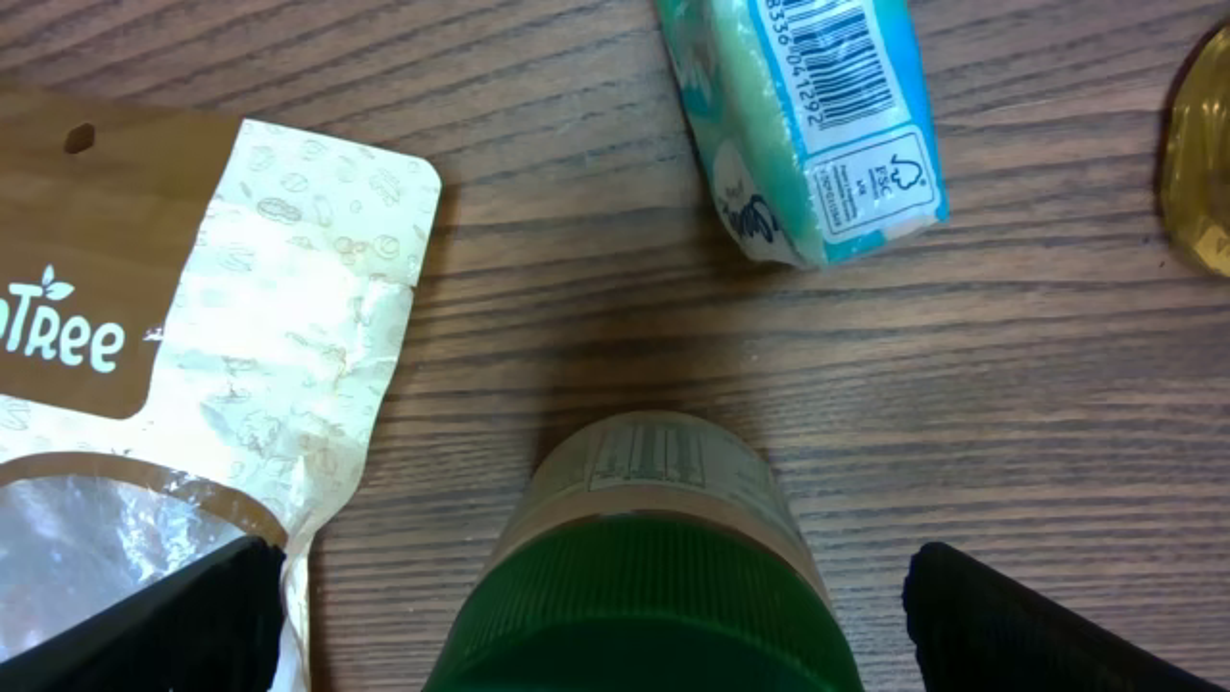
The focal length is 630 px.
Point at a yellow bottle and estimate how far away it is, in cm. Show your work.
Position in the image: (1198, 145)
Edge pixels: (1195, 56), (1195, 258)
Size in pixels = 258 - 56 = 202 px
Physical size ≈ 4.2 cm
Depth = focal length · physical size / size in pixels = 630 · 4.2 / 202 = 13.1 cm
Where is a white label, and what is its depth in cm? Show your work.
Position in the image: (873, 179)
Edge pixels: (821, 208), (932, 171)
Size in pixels = √((932 - 821)² + (208 - 171)²) = 117 px
Physical size ≈ 1.7 cm
Depth = focal length · physical size / size in pixels = 630 · 1.7 / 117 = 9.2 cm
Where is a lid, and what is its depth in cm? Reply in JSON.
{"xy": [642, 602], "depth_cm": 7.5}
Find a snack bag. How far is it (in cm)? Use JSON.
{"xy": [216, 233], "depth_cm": 12.8}
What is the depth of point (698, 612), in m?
0.074
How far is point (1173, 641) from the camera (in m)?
0.153
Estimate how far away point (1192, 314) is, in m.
0.139
